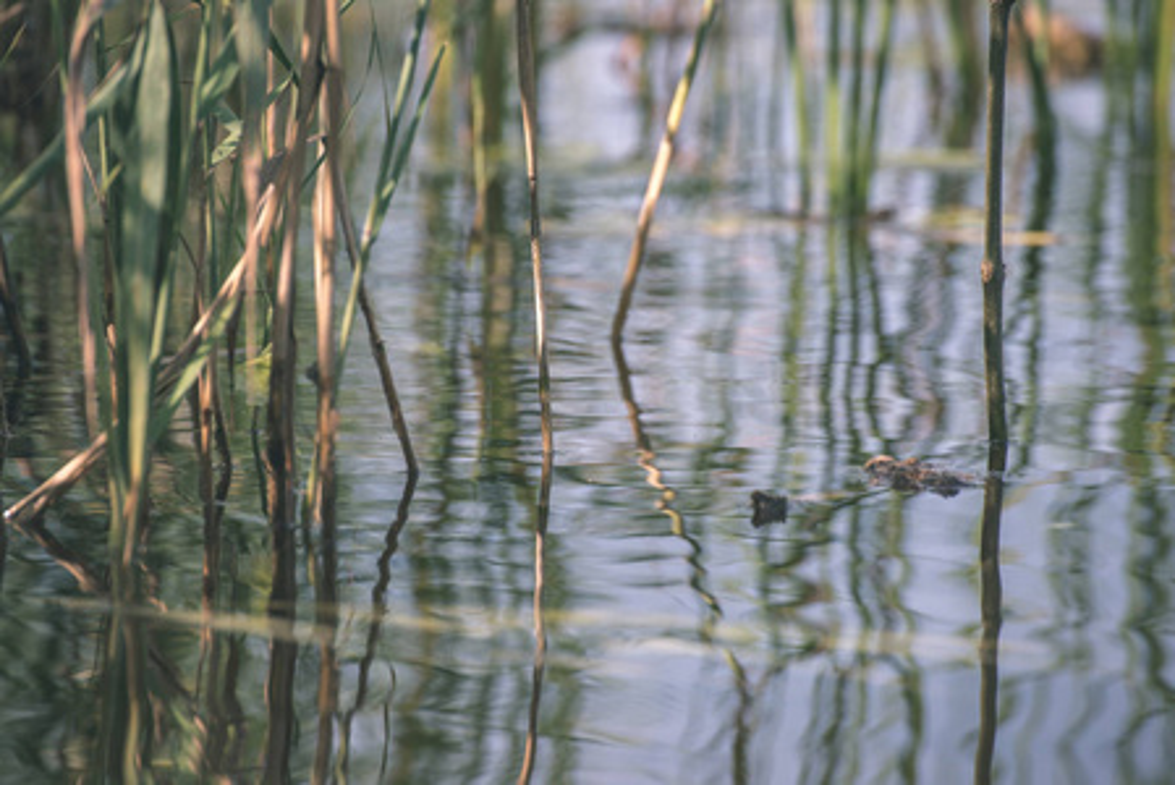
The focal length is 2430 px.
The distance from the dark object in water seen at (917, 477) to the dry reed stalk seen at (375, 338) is 0.39 metres.
